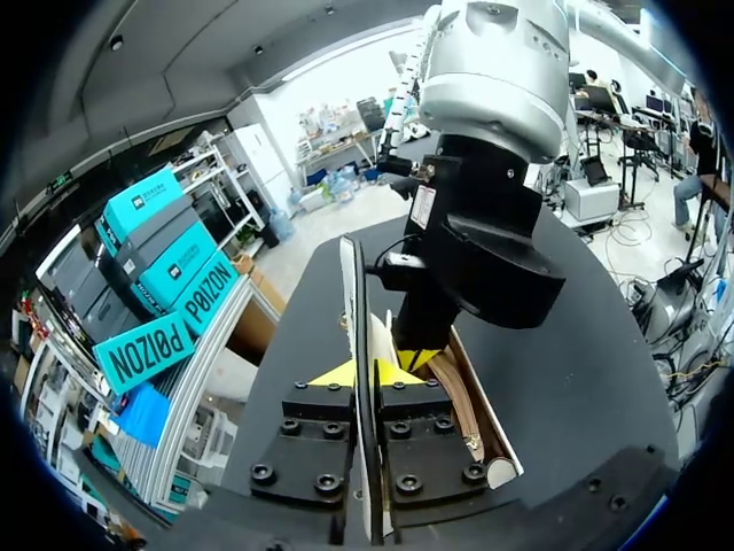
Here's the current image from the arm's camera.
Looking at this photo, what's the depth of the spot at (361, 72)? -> 369 centimeters
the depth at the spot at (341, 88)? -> 396 centimeters
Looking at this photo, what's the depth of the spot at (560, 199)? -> 144 centimeters
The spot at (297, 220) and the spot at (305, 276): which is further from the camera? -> The spot at (297, 220)
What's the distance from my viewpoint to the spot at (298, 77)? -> 386 centimeters
